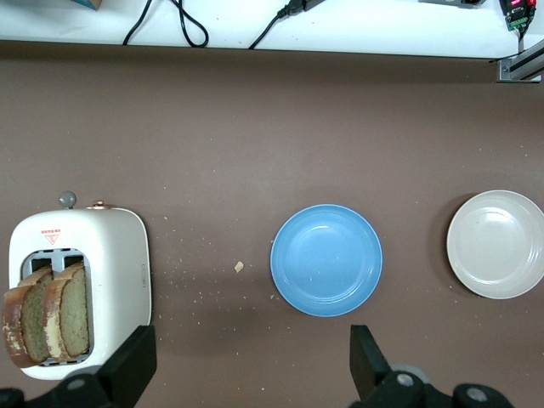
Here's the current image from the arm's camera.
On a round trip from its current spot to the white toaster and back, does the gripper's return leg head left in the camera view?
No
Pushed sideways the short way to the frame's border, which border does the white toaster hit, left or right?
Left
